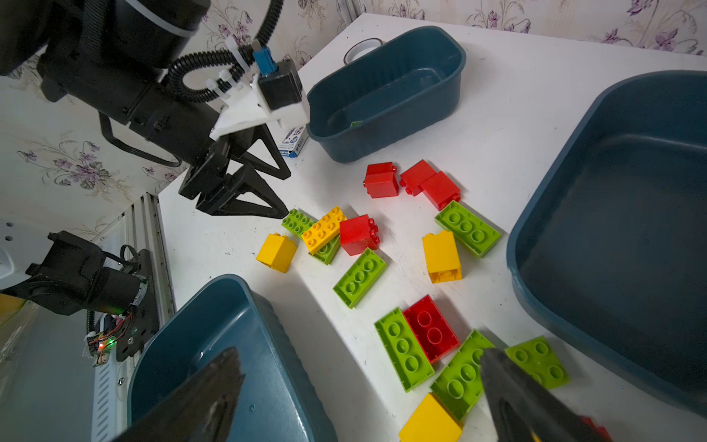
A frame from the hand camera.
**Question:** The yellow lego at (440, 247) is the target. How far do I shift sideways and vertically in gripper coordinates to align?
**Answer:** Right 87 millimeters, then down 51 millimeters.

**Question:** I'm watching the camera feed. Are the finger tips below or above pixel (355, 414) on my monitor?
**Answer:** Above.

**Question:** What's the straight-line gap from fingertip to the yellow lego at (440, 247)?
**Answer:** 181 millimeters.

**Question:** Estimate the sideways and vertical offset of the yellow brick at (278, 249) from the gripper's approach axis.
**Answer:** Left 104 millimeters, then down 99 millimeters.

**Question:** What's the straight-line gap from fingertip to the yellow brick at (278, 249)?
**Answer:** 265 millimeters.

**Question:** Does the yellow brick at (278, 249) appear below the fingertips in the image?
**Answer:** No.

